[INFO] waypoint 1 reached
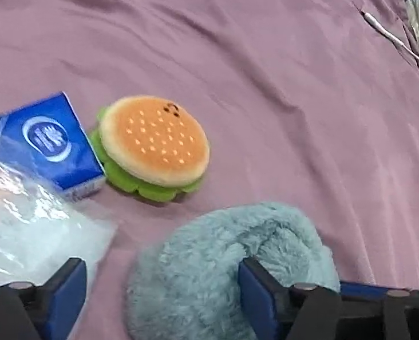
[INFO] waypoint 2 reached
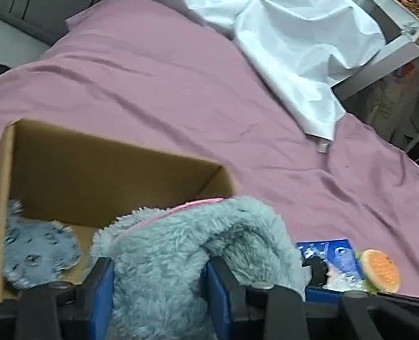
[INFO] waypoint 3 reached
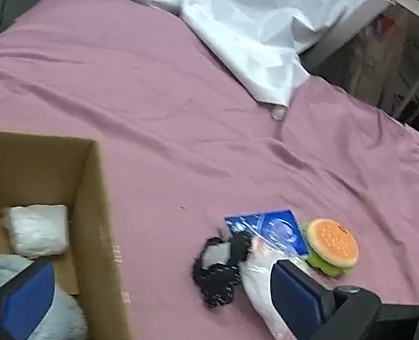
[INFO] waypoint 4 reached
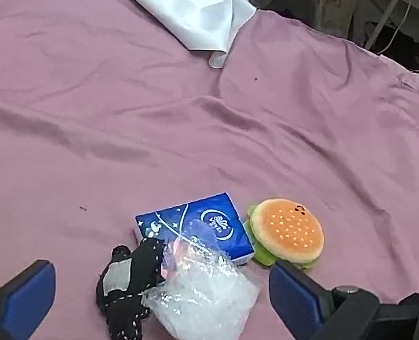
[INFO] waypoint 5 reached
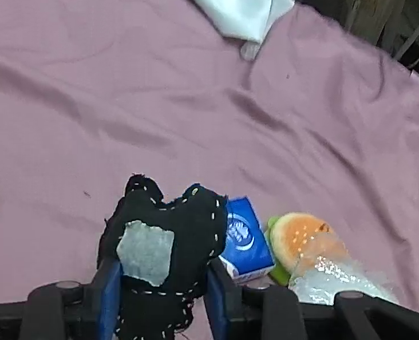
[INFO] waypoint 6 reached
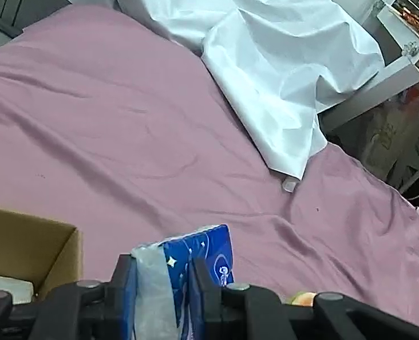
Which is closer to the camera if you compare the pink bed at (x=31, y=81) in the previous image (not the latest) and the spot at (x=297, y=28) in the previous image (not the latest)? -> pink bed at (x=31, y=81) in the previous image (not the latest)
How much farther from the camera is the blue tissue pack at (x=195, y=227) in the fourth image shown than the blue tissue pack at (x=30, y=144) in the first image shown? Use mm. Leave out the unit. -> 108
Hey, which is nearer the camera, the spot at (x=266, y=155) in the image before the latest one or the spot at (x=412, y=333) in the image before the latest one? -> spot at (x=412, y=333) in the image before the latest one
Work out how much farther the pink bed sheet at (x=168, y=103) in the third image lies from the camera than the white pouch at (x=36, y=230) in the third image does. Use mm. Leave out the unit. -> 238
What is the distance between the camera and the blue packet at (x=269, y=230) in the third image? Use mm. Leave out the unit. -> 399
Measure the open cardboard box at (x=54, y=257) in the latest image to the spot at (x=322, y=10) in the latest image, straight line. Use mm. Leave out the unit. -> 741
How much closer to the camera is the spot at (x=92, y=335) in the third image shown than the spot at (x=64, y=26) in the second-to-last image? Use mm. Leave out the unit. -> 100
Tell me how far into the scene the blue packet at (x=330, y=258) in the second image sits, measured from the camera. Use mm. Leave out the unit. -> 425
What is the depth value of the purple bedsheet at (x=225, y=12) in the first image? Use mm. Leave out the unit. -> 349
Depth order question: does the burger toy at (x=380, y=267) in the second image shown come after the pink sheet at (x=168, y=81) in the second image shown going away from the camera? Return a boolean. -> False
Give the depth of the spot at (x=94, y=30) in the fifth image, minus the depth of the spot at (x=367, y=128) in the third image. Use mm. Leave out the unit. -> -310
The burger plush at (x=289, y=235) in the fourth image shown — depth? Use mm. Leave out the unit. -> 311
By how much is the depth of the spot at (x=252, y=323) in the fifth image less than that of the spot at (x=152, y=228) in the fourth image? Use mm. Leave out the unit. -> 195
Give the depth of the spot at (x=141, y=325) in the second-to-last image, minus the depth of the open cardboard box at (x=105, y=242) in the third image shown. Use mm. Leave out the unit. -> -114
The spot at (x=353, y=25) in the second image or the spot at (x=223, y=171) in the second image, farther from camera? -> spot at (x=353, y=25) in the second image
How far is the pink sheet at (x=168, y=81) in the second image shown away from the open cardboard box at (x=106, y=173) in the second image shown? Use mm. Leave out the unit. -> 285
